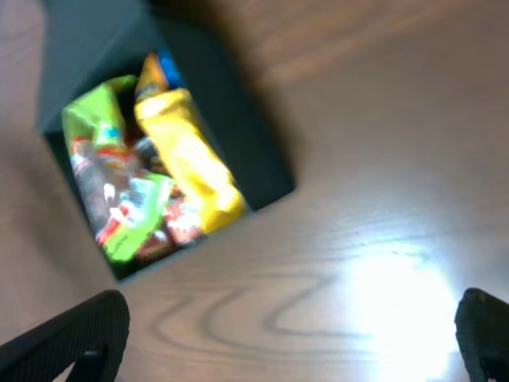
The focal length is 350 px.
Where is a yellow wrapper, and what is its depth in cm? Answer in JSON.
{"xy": [195, 166], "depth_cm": 27.7}
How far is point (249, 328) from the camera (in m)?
0.391
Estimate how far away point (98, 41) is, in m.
0.295
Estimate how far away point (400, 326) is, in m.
0.308
